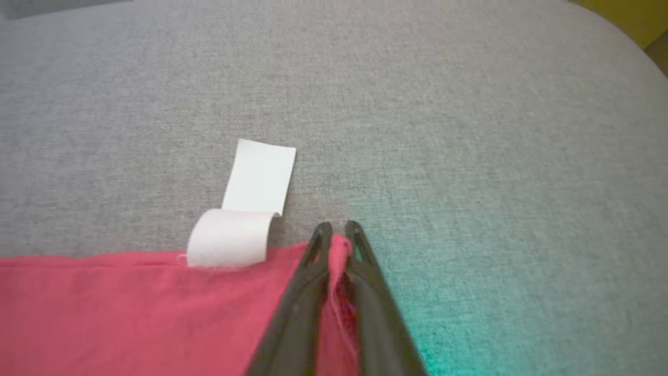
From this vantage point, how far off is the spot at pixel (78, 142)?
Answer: 112mm
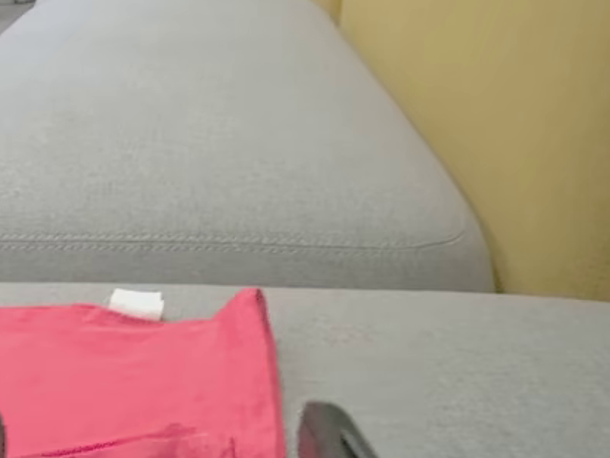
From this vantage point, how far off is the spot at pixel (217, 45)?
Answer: 943mm
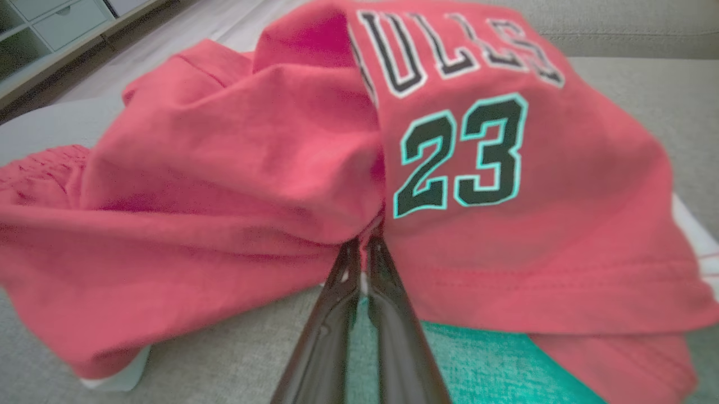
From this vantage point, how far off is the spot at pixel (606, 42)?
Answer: 290mm
